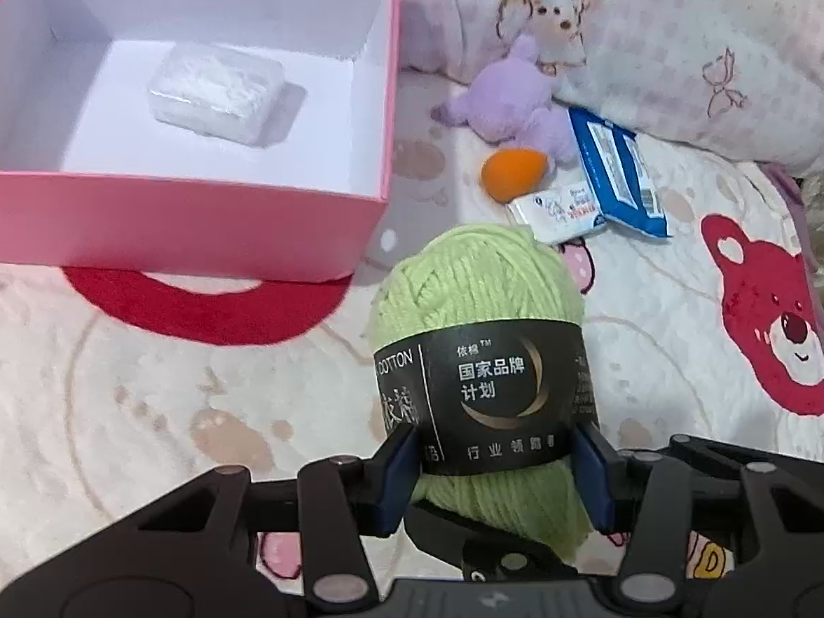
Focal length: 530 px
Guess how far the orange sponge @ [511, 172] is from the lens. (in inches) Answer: Roughly 15.2 in from the viewpoint.
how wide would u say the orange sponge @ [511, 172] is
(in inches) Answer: Approximately 1.6 in.
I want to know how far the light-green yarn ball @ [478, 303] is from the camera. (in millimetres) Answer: Close to 151 mm.
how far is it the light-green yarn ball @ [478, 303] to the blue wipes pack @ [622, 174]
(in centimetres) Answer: I get 33.8 cm.
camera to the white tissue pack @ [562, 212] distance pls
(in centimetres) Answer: It's roughly 41.1 cm from the lens.
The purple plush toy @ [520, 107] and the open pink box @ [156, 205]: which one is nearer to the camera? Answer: I'd say the open pink box.
